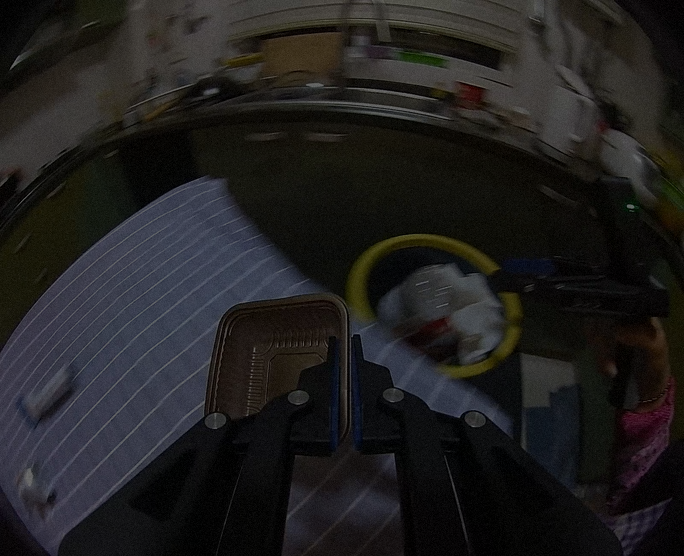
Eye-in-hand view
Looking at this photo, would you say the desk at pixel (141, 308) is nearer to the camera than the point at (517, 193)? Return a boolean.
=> True
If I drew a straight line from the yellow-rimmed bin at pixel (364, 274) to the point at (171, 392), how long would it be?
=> Roughly 25.8cm
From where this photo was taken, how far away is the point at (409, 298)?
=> Roughly 30.1cm
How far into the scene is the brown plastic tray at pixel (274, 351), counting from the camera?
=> Roughly 13.7cm
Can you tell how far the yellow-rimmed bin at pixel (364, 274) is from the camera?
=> Roughly 33.5cm
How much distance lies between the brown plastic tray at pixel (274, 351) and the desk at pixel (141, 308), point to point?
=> Roughly 20.8cm
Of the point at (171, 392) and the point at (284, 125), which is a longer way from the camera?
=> The point at (284, 125)
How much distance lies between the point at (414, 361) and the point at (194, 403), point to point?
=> Roughly 18.6cm
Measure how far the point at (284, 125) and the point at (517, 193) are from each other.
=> Roughly 61.5cm
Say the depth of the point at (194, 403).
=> Roughly 17.4cm
